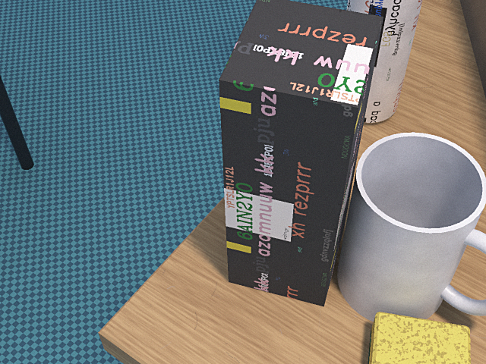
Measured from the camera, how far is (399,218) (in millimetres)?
472

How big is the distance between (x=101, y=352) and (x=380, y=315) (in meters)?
0.869

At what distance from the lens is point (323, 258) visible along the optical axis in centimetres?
41.2

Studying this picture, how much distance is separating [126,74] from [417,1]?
125.6 cm

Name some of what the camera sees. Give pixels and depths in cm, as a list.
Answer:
- box [293, 142]: 34.1 cm

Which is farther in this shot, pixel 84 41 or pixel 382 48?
pixel 84 41

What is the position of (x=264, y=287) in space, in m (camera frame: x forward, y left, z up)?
(0.459, -0.015, -0.071)

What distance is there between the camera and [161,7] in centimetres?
182.3

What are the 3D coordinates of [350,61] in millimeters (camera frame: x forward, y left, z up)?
(330, -52, 59)

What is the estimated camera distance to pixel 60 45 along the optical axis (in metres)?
1.727

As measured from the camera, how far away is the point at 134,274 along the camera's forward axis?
4.248 ft

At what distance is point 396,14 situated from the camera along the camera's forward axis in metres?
0.474

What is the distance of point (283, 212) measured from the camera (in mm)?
389

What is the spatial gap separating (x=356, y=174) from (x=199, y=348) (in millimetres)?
155

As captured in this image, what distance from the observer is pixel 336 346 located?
43.9 cm

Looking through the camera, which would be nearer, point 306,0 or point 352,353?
point 352,353

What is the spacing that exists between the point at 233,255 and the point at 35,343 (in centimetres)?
88.2

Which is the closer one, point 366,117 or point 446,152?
point 446,152
